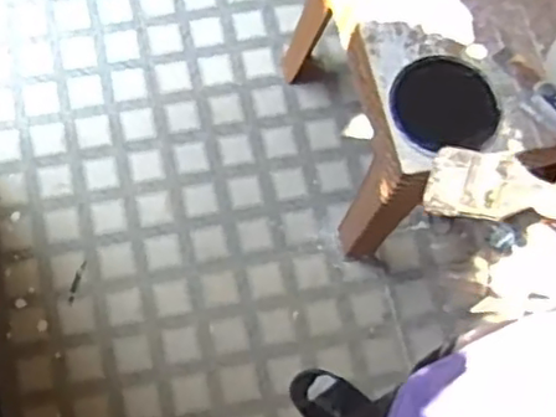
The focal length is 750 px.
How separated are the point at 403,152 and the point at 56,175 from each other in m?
0.804

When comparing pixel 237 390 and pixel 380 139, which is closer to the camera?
pixel 380 139

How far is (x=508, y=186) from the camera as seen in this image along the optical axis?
733 mm

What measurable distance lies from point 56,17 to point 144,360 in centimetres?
84.0

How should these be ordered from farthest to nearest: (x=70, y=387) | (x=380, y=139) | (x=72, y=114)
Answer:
(x=72, y=114) > (x=70, y=387) > (x=380, y=139)

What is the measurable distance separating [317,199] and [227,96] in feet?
1.048

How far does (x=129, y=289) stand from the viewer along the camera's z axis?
5.199ft

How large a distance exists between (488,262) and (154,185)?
744 millimetres

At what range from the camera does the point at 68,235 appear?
63.54 inches

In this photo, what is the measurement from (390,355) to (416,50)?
63.5 cm

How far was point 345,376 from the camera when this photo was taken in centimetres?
158.6

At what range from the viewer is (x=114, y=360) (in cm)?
152.7

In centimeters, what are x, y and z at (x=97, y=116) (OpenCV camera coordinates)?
(-41.3, -21.1, 169.9)

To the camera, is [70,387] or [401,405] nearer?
[401,405]

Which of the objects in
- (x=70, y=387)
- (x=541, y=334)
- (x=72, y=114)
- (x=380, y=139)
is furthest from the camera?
(x=72, y=114)

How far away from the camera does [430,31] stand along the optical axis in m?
1.337

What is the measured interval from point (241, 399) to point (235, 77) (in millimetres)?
739

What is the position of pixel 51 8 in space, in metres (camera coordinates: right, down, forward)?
(-0.540, -0.477, 1.772)

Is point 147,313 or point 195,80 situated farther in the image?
point 195,80

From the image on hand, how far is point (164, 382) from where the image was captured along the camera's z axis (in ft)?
5.017

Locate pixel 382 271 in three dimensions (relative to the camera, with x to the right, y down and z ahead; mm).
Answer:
(225, 137, 1671)

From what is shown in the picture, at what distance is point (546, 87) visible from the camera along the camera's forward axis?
1.295m

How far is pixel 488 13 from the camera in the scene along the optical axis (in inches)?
53.80
